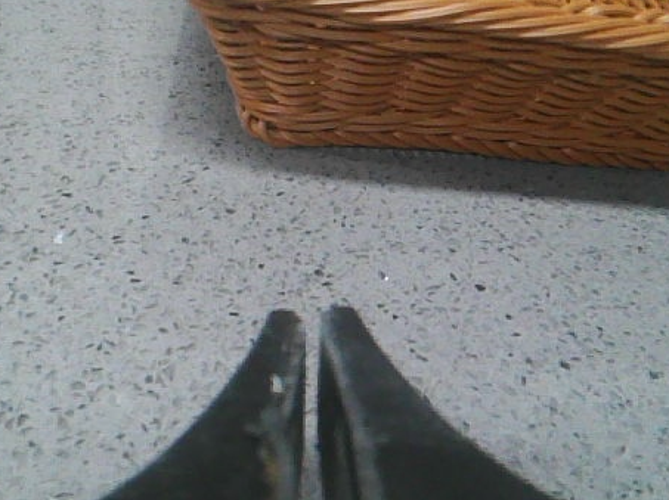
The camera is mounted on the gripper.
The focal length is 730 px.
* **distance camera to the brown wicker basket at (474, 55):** 19.7 cm
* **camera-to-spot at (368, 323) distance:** 18.8 cm
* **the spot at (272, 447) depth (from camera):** 7.4 cm
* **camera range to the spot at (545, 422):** 17.5 cm
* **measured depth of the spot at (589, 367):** 19.0 cm
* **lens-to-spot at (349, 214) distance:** 22.1 cm
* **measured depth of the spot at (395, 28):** 18.7 cm
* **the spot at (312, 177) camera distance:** 23.2 cm
